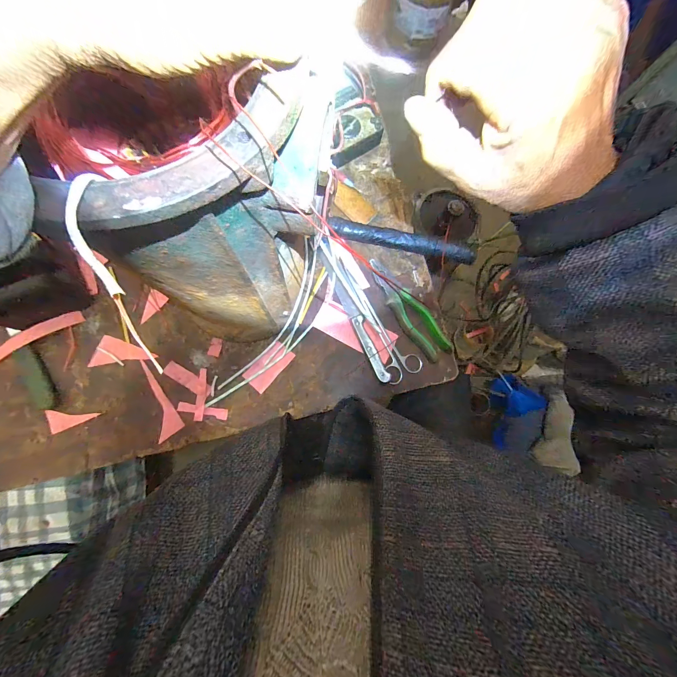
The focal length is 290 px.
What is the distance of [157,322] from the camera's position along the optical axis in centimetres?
46.3

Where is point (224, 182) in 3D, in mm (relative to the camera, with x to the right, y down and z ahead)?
(-56, -77, 144)

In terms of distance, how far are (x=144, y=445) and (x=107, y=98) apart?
41.8 cm

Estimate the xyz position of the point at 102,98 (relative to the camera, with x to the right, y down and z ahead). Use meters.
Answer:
(-0.175, -0.178, 0.216)

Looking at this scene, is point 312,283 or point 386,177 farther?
point 386,177

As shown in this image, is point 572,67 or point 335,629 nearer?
point 572,67

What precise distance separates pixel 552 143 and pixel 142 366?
0.529 metres

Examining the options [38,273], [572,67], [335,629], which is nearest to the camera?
[572,67]

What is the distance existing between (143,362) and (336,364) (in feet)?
0.977

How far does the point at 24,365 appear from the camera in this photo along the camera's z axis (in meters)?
0.423

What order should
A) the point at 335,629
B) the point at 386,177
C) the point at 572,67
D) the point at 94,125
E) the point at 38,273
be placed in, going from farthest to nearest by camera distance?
the point at 386,177
the point at 38,273
the point at 94,125
the point at 335,629
the point at 572,67

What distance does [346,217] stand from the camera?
504 mm

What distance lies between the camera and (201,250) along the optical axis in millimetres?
208

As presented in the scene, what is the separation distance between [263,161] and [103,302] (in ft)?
1.424

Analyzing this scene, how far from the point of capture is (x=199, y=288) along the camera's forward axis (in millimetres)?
267

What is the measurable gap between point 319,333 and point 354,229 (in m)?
0.182

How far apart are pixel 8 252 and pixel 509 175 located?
0.253m

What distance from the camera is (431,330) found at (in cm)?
47.5

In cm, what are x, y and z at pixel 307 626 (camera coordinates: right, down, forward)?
(-1.8, 16.4, 16.6)

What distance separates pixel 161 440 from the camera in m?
0.434

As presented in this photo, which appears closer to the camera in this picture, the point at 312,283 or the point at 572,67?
the point at 572,67

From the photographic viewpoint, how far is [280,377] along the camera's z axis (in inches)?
18.07

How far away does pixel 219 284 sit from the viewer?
0.268 m
